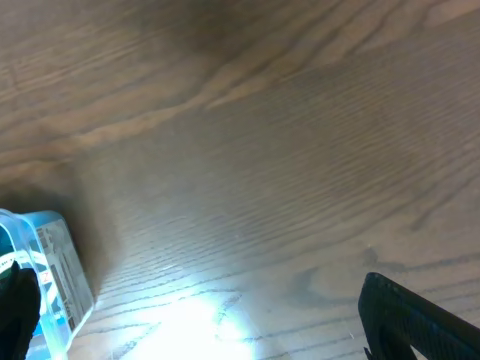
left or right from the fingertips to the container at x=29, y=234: Left
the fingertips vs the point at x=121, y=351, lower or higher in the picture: Higher
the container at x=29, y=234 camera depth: 25.1 centimetres
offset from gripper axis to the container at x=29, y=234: Left: 13.3 centimetres, down: 7.3 centimetres
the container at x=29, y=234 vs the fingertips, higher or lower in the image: Higher
